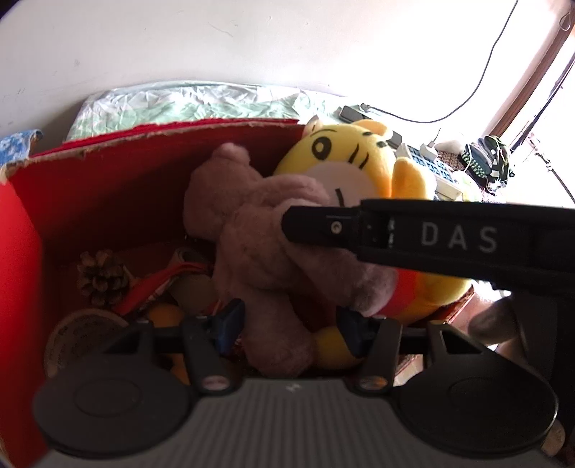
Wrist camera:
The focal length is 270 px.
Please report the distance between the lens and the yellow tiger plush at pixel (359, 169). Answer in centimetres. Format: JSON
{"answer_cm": 16.9}
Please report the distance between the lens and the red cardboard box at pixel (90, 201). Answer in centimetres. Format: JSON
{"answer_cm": 15.4}
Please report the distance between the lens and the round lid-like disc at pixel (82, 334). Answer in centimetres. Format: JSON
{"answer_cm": 12.6}
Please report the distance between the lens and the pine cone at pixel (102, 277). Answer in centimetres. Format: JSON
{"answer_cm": 16.3}
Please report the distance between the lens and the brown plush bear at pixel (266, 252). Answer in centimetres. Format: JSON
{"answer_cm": 13.9}
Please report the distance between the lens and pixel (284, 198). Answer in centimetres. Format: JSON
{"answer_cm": 15.1}
